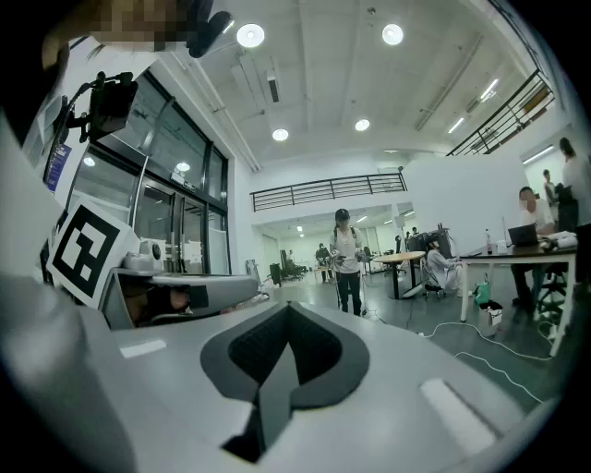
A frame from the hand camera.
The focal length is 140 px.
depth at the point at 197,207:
271.9 centimetres
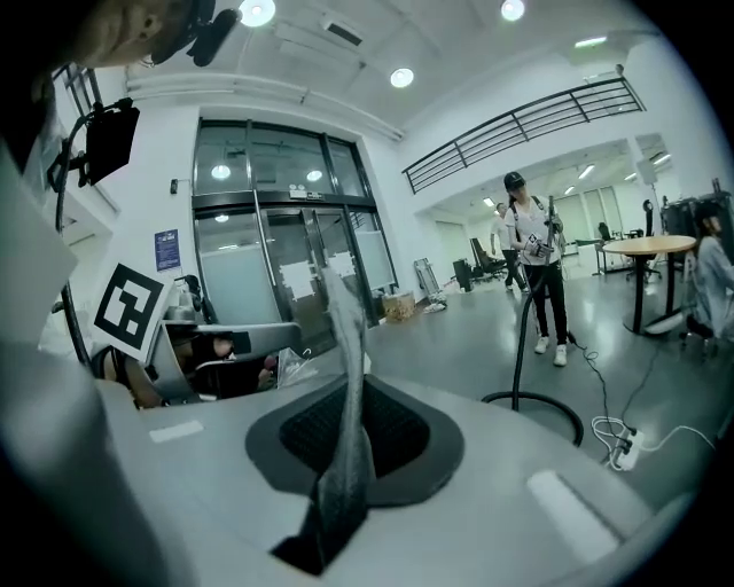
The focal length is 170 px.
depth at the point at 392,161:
415.0 centimetres
